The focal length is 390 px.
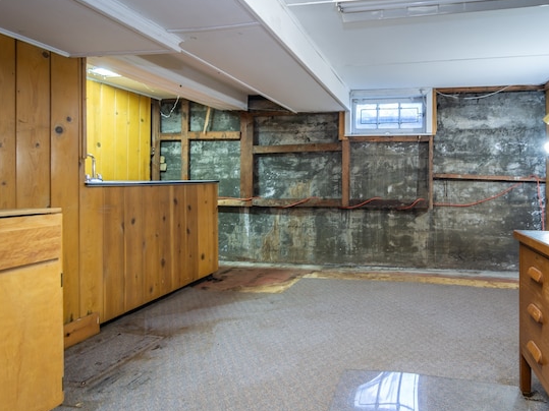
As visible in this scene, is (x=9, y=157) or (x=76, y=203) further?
(x=76, y=203)

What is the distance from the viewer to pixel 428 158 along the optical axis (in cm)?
465

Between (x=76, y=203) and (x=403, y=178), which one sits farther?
(x=403, y=178)

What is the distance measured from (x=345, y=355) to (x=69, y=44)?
246 cm

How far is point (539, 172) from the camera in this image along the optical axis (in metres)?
4.40

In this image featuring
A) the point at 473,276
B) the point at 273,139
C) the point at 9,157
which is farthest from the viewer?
the point at 273,139

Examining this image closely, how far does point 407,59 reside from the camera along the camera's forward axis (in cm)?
355

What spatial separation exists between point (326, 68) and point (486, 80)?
1.95 meters

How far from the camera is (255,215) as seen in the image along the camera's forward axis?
5.21m

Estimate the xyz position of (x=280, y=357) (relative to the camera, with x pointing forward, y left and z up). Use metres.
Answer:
(2.31, -0.04, -0.90)

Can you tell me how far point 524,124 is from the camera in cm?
442

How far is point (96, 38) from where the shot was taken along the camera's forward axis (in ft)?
7.21

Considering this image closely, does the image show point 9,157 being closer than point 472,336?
Yes

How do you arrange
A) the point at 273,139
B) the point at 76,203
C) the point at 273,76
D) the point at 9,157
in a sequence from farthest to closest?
the point at 273,139
the point at 273,76
the point at 76,203
the point at 9,157

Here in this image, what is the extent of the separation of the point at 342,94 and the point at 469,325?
8.72ft

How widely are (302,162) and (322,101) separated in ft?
3.36

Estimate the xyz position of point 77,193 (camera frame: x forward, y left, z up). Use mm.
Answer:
(2585, 1290, 78)

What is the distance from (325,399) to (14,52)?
8.05 ft

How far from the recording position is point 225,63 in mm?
2932

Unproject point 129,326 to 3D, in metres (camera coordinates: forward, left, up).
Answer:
(2.84, 1.04, -0.87)

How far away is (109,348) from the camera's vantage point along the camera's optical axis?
2.44 metres

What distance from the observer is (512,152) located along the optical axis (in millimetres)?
4471

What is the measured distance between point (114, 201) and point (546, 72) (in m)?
4.24
